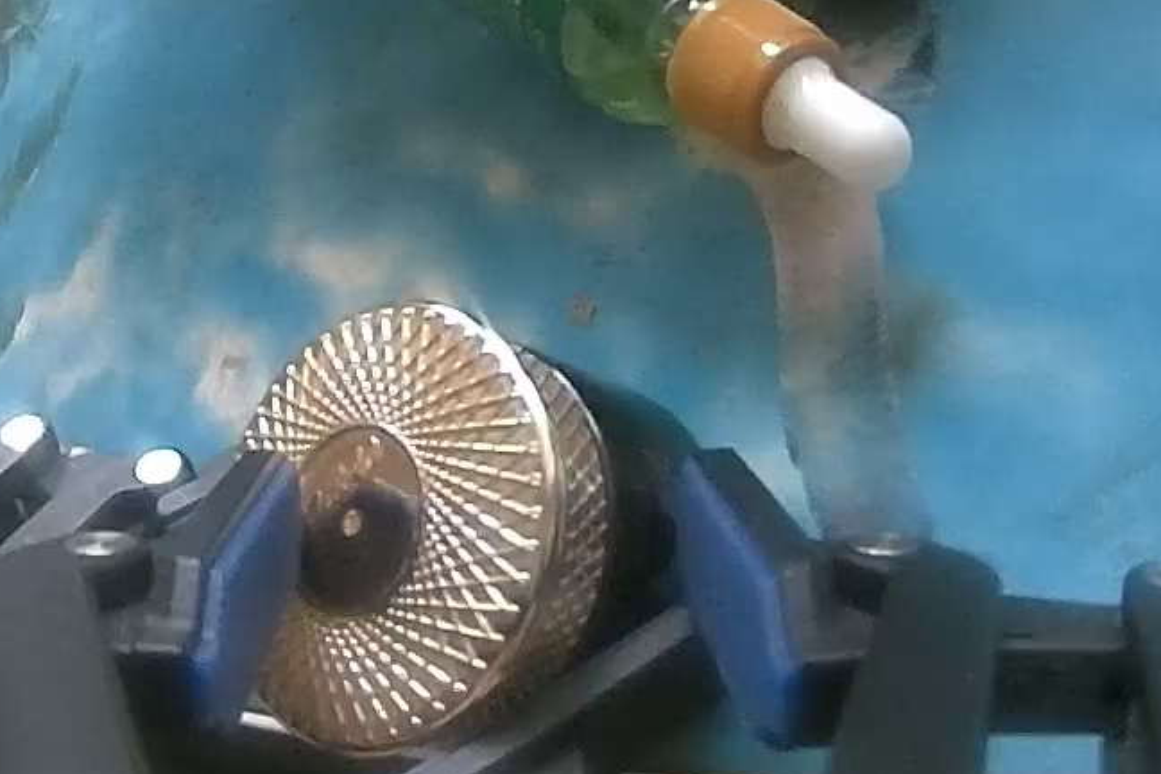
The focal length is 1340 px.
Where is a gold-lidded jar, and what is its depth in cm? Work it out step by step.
Pixel: (454, 466)
Edges: (415, 303), (446, 732)
Apparent size = √((446 − 415)² + (732 − 303)²) = 430 px
Physical size ≈ 4.8 cm
Distance from the camera = focal length × physical size / apparent size = 1340 × 4.8 / 430 = 15.0 cm
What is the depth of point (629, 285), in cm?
20.5
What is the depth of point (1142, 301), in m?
0.15
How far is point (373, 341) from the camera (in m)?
0.15
